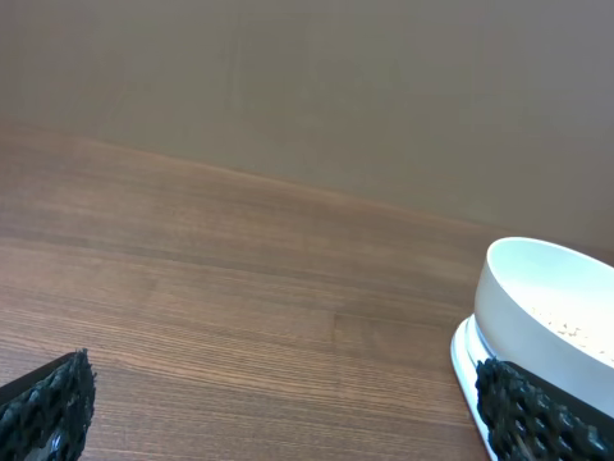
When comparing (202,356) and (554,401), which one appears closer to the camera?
(554,401)

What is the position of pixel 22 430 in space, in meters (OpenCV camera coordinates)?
(-0.050, 0.035, 0.071)

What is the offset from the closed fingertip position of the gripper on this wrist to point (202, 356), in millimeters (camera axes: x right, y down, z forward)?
(-73, 59, 208)

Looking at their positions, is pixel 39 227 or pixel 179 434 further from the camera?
pixel 39 227

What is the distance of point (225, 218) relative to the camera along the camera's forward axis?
18.85 inches

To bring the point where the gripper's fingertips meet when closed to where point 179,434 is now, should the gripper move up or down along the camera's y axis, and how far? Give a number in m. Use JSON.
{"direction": "down", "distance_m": 0.090}

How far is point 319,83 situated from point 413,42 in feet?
0.424

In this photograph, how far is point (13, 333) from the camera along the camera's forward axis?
0.909 ft

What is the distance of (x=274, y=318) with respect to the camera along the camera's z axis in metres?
0.357

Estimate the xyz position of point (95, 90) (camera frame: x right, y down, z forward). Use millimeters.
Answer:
(-281, -186, 541)

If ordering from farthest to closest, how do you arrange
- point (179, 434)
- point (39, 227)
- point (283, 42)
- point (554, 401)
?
point (283, 42), point (39, 227), point (179, 434), point (554, 401)

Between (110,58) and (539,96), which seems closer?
(110,58)

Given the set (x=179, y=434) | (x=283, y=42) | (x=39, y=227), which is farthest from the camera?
(x=283, y=42)

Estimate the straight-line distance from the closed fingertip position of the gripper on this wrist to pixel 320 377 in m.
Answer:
0.233

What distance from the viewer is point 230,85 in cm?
54.6

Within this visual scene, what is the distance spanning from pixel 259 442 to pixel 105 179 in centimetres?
36.2

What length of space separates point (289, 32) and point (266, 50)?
0.118 ft

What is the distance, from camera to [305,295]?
396mm

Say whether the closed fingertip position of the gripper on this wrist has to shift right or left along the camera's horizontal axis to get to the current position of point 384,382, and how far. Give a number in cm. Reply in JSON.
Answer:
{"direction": "right", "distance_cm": 6.4}

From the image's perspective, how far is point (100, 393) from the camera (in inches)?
10.12

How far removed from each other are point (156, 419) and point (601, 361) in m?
0.271

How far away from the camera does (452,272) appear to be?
50.7 centimetres

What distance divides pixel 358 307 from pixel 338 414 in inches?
4.93

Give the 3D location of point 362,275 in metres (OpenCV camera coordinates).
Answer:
(0.060, 0.049, 0.451)

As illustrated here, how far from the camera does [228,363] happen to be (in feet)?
0.998

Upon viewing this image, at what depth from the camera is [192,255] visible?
0.402 m

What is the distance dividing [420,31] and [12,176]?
50.6 centimetres
